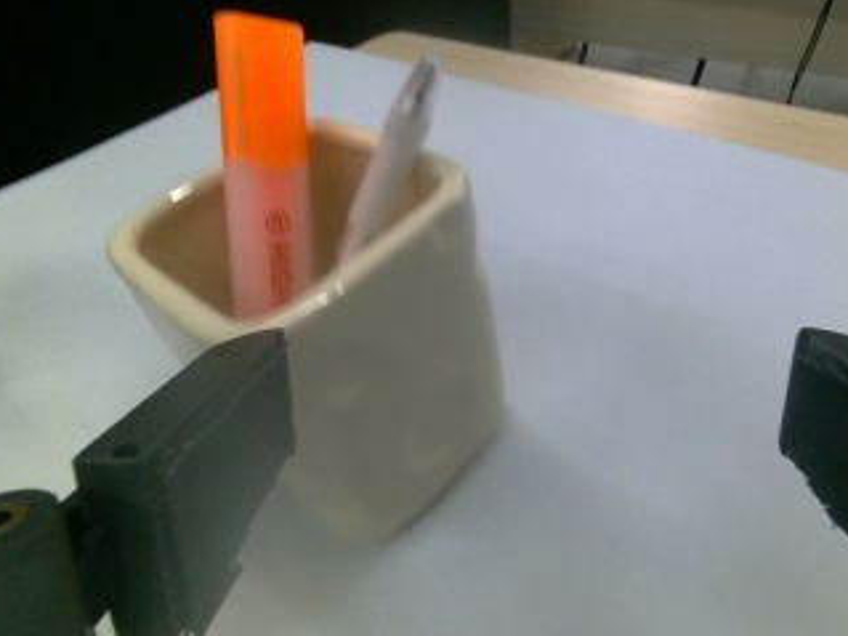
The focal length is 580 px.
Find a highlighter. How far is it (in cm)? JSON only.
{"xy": [261, 158], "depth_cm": 16.8}
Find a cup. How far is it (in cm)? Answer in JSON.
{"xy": [376, 357], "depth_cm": 14.1}
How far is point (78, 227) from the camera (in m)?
0.371
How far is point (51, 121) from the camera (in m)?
0.689
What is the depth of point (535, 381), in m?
0.235
